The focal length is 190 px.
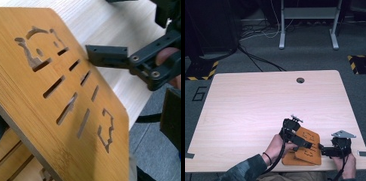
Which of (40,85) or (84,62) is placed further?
(84,62)

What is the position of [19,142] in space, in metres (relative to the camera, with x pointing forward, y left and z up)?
(0.143, 0.057, -0.041)

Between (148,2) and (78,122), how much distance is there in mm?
237

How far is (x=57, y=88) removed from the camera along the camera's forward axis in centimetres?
12.0

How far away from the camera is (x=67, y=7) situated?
20.3 cm

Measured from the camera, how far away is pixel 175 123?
0.090 meters

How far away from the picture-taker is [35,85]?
0.295 ft

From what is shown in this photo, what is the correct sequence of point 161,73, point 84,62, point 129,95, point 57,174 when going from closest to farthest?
1. point 57,174
2. point 161,73
3. point 84,62
4. point 129,95

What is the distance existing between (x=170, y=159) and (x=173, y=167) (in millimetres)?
52

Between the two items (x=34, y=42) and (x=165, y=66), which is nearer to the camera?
(x=34, y=42)

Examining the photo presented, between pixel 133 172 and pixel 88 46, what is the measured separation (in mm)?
266

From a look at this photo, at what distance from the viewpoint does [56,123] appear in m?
0.104

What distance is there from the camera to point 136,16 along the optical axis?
0.862 ft

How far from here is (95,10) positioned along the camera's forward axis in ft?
0.738

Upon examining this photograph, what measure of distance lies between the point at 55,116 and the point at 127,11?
0.203m

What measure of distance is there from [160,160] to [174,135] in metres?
1.055

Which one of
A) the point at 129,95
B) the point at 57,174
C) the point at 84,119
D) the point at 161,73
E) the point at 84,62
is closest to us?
the point at 57,174

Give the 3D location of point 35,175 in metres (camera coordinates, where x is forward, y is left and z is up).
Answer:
(0.145, 0.044, -0.068)

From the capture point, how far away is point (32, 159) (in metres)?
0.145

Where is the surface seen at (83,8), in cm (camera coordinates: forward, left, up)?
(21.5, 0.8, 9.5)

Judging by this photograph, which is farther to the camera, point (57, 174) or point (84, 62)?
point (84, 62)

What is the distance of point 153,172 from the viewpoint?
990 mm
